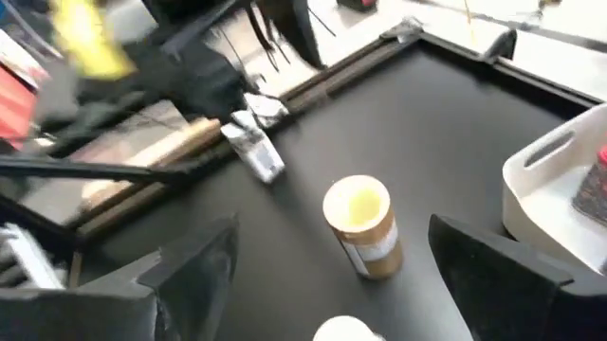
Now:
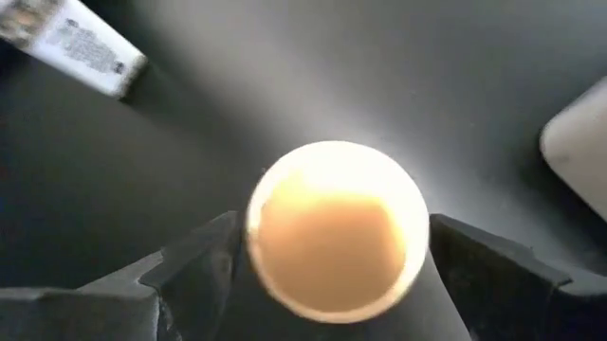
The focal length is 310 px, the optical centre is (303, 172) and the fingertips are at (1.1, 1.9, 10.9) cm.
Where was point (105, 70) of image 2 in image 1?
[267, 168]
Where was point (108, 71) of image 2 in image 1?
[268, 169]
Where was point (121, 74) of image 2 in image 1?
[272, 171]
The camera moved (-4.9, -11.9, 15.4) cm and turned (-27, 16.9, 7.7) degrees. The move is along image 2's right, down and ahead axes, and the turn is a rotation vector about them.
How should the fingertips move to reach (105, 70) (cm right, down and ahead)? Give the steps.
Match in image 1: (267, 168)
Lens distortion: small
With the camera's turn undone = (267, 168) rotated by (27, -16.9, -7.7) degrees = (143, 14)
Shift in y = 14 - 70 = -56 px
Pixels from centre = 14 - 172 = -158 px
Depth = (focal length × move down - pixels from centre × move ahead) / shift = (310 × (-11.9) - (-158) × 15.4) / (-56) = (-3689 - (-2433.2)) / (-56) = -1255.8 / (-56) = 22.4 cm
Right of the camera ≈ -14.4 cm
Down from the camera ≈ -7.5 cm
From the fingertips = (right, down, depth) - fingertips = (-14.4, -7.5, 22.4) - (1.1, 1.9, 10.9) = (-15.5, -9.4, 11.5) cm
Is that point where the fingertips would close? no
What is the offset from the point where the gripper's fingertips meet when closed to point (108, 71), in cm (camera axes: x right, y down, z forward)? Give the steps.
Match in image 1: (268, 169)
Lens distortion: small
With the camera's turn undone = (268, 169) rotated by (27, -16.9, -7.7) degrees = (145, 15)
Shift in y = 15 - 71 = -56 px
Pixels from centre = 15 - 172 = -157 px
Depth = (focal length × move down - pixels from centre × move ahead) / shift = (310 × (-11.9) - (-157) × 15.4) / (-56) = (-3689 - (-2417.8)) / (-56) = -1271.2 / (-56) = 22.7 cm
Right of the camera ≈ -14.4 cm
Down from the camera ≈ -7.5 cm
From the fingertips = (right, down, depth) - fingertips = (-14.4, -7.5, 22.7) - (1.1, 1.9, 10.9) = (-15.5, -9.4, 11.8) cm
Is that point where the fingertips would close? no
